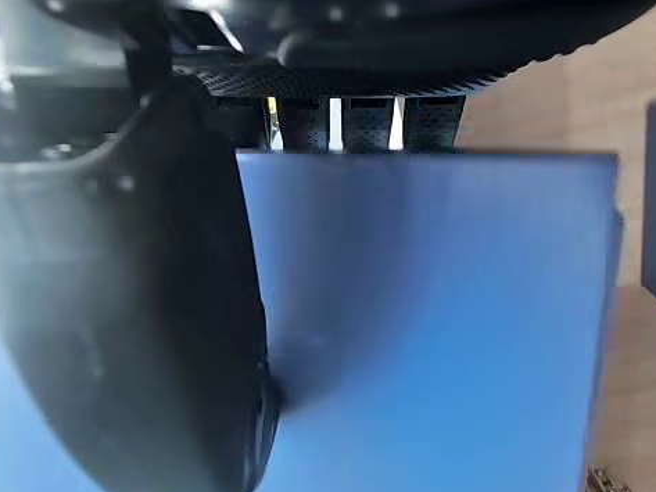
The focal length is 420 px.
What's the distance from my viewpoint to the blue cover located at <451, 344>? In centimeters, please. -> Approximately 10.3 centimeters.
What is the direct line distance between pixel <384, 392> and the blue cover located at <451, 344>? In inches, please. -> I get 0.8 inches.
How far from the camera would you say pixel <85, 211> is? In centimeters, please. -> About 5.0 centimeters from the camera.
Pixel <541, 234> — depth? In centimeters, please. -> Around 9.7 centimeters.
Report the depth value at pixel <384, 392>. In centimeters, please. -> 10.6 centimeters.
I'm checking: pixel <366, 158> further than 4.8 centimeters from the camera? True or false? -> true
